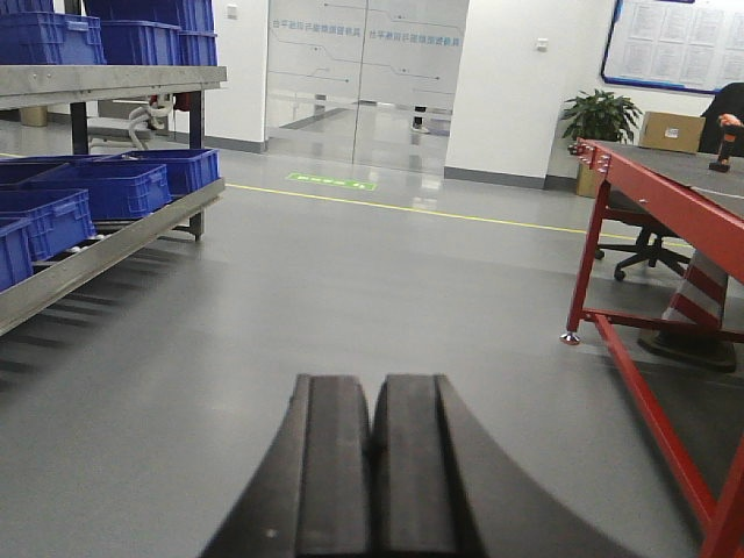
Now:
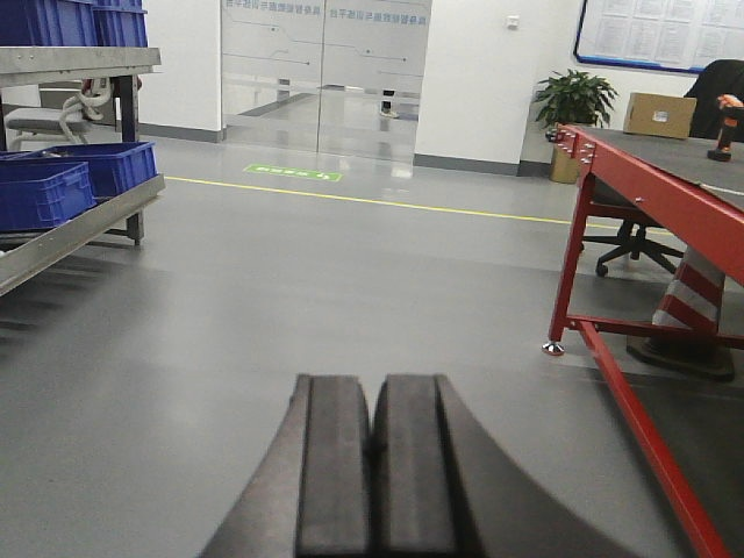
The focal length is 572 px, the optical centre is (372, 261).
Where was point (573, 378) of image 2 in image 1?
[588, 364]
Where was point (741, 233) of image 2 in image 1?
[719, 224]
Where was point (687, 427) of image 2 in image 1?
[688, 406]
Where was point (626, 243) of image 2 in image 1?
[642, 251]
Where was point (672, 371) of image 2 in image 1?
[679, 362]
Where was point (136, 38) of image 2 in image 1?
[208, 58]
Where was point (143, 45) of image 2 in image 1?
[214, 64]
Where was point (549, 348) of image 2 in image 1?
[566, 338]
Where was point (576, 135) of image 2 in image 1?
[594, 148]
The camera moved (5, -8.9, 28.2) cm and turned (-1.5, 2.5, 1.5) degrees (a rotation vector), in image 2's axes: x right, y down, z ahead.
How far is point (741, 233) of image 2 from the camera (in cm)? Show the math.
Match in image 1: (719, 224)
Lens distortion: small
With the camera's turn undone = (719, 224) rotated by (1.5, -2.5, -1.5) degrees = (685, 201)
Shift in x = 685 − 741 = -56 px
Pixels from centre = 685 − 372 = 313 px
Depth = (focal length × move right − pixels from centre × move ahead) ÷ shift = (572 × 5 − 313 × 28.2) ÷ (-56) = (2860 − 8826.6) ÷ (-56) = -5966.6 ÷ (-56) = 106.5 cm
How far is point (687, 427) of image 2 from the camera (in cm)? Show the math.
Match in image 1: (688, 406)
Lens distortion: small
With the camera's turn undone = (688, 406) rotated by (1.5, -2.5, -1.5) degrees = (658, 379)
Shift in y = 379 − 427 = -48 px
Pixels from centre = 379 − 261 = 118 px
Depth = (focal length × move down − pixels from centre × move ahead) ÷ shift = (572 × (-8.9) − 118 × 28.2) ÷ (-48) = (-5090.8 − 3327.6) ÷ (-48) = -8418.4 ÷ (-48) = 175.4 cm
